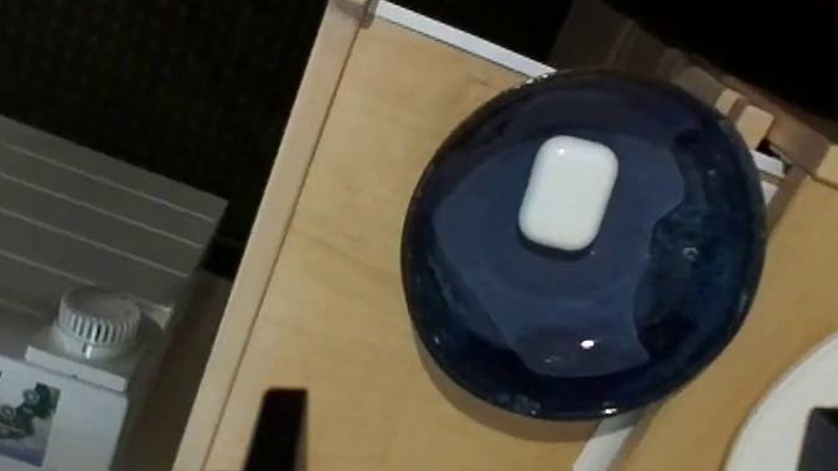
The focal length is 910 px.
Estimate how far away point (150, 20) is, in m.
1.173
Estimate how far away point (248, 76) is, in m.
1.205
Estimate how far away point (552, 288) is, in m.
0.529
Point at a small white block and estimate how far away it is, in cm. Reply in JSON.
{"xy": [569, 195], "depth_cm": 49.2}
